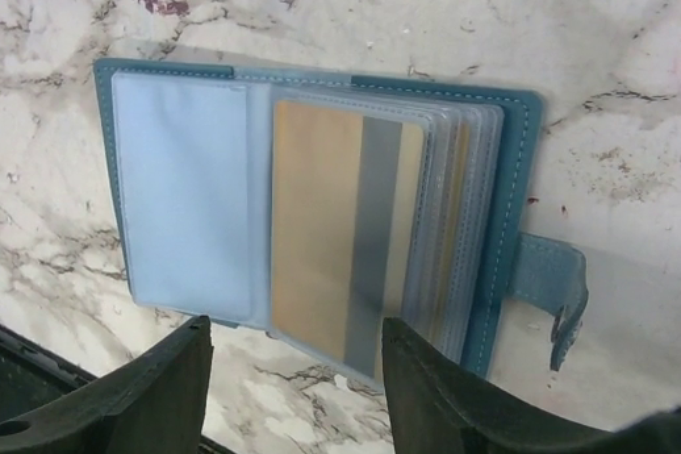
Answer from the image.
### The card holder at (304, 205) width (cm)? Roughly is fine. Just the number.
10

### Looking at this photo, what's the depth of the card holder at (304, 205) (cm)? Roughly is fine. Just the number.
17

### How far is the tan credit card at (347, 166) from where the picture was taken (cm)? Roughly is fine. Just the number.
15

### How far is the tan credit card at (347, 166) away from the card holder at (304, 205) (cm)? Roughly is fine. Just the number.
2

